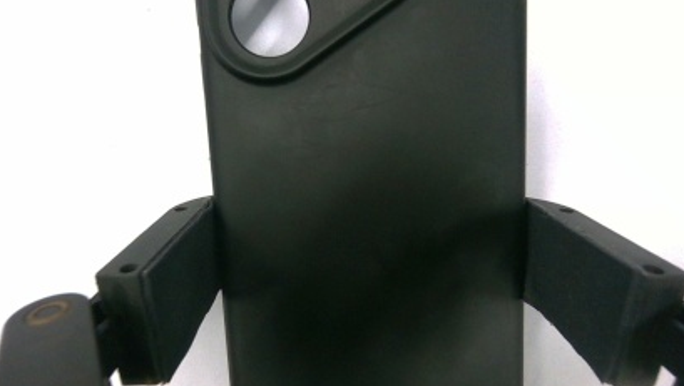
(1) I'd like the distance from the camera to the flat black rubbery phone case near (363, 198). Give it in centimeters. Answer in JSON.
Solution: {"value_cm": 7.9}
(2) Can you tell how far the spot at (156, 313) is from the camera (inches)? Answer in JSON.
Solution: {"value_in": 2.4}
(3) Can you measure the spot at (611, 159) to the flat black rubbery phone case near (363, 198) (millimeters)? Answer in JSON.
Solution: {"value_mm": 74}
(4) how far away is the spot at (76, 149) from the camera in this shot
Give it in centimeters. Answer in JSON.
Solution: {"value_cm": 10.0}
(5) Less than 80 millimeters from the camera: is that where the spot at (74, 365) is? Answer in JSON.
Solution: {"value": true}
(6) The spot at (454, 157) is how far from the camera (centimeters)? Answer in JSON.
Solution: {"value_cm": 7.8}
